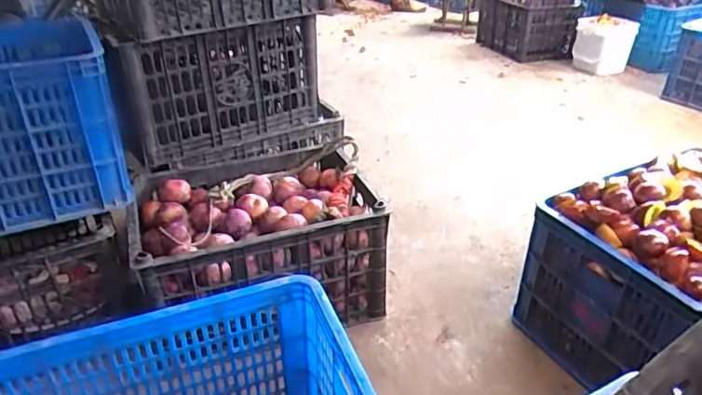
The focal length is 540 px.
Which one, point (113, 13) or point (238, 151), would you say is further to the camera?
point (238, 151)

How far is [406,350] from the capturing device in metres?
1.14

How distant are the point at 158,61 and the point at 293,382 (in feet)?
2.25

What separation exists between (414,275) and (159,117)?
0.65 meters

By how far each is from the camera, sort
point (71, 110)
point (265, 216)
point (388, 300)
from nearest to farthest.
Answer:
point (71, 110)
point (265, 216)
point (388, 300)

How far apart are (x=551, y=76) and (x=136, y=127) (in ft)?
5.90

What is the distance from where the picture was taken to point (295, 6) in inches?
40.03

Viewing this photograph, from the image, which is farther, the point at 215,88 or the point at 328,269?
the point at 215,88

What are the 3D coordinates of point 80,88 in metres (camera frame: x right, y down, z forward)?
(-0.441, -0.177, 0.876)

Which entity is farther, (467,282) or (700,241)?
(467,282)

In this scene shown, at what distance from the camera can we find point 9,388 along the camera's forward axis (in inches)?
28.54

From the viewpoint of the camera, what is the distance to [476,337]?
1.11m

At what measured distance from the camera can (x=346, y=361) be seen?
0.72 meters

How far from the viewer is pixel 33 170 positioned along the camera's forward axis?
0.92 meters

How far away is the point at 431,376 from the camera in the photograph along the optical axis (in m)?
1.10

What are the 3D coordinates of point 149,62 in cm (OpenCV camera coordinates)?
(-40.9, -27.3, 108.9)

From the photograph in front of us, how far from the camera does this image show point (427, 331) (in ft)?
3.74

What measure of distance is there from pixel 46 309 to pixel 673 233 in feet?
3.77

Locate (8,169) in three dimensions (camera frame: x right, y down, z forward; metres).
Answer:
(-0.573, -0.048, 0.899)

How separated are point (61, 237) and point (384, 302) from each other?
806 mm

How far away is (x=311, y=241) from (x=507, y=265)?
1.407 feet

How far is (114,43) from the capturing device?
1.03 m

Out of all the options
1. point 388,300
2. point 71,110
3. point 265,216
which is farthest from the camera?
point 388,300
